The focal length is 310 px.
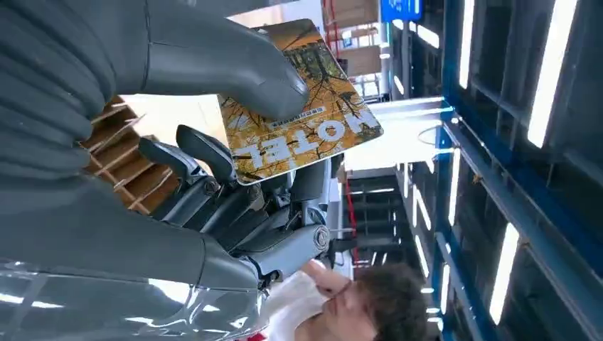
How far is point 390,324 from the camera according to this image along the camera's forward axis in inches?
27.78

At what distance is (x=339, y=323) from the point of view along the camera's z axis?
752 mm

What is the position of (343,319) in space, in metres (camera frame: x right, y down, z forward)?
(0.102, 0.359, 0.750)

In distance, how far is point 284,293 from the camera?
0.899 m

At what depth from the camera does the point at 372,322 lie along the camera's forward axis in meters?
0.722

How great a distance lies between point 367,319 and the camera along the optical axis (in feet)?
2.392

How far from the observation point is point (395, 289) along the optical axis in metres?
0.728

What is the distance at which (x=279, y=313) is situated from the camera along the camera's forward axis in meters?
0.864

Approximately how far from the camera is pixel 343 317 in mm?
752

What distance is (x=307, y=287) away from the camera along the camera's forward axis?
2.969 ft
